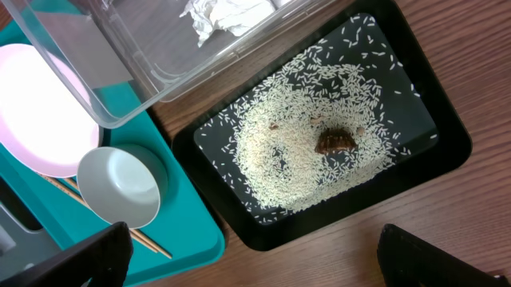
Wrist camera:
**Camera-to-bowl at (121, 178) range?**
38 cm

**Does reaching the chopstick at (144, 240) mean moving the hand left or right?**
Left

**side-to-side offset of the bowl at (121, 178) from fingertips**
Left: 20 cm

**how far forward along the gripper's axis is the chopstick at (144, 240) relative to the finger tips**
24 cm

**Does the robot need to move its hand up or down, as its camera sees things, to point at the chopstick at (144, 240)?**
Down

